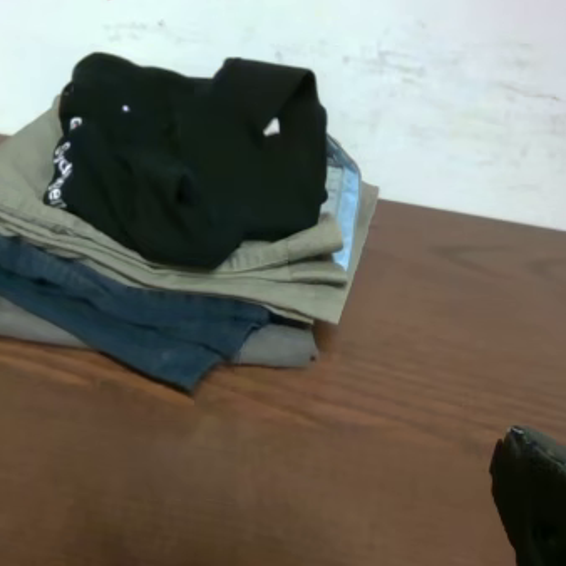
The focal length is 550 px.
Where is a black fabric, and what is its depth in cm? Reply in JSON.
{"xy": [176, 178], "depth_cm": 33.7}
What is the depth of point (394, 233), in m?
0.54
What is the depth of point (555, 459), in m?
0.08
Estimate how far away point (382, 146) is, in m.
0.58
